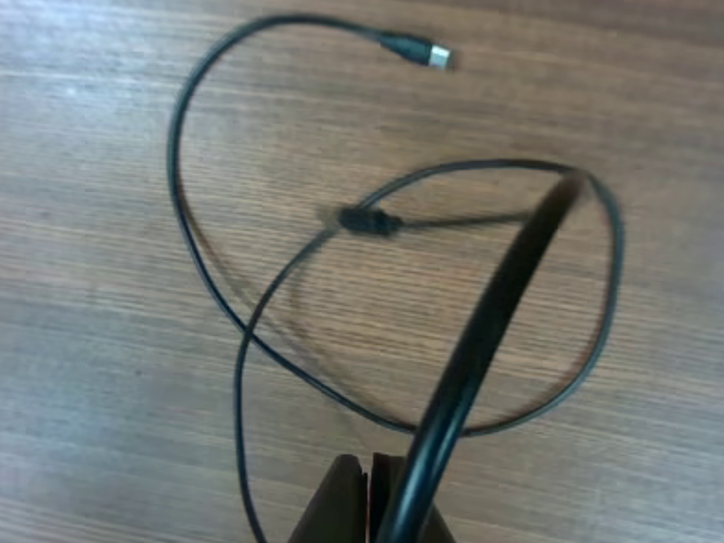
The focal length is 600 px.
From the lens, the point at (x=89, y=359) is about 304 millimetres away.
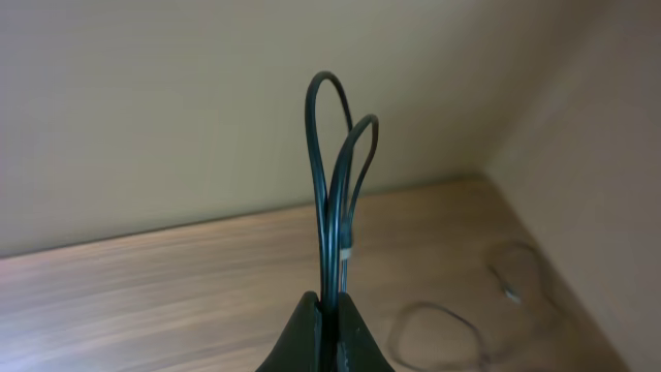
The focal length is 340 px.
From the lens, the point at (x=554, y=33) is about 512 millimetres away.
